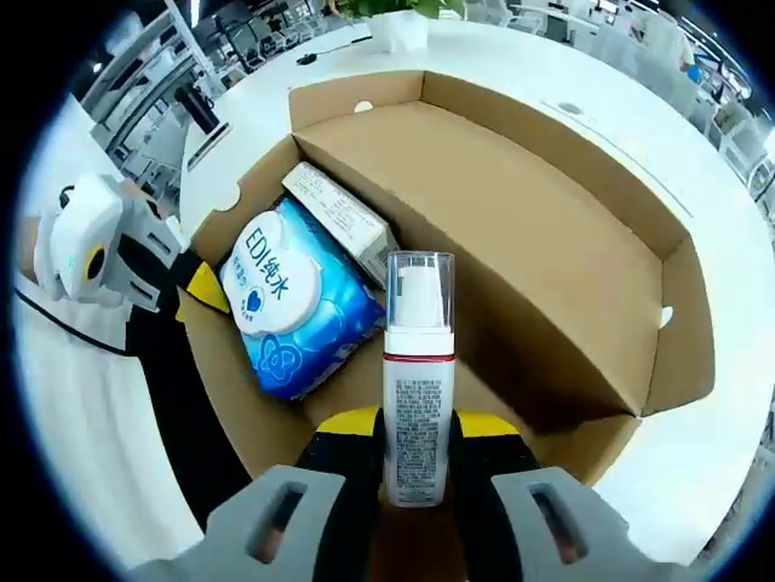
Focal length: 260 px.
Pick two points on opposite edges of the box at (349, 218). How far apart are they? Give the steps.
True size ≈ 2.7 cm
Edges: (333, 235), (363, 205)
Size in the image = √((363 − 333)² + (235 − 205)²) = 42 px
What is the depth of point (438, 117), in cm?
19.9
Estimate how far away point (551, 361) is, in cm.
10.6
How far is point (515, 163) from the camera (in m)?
0.162
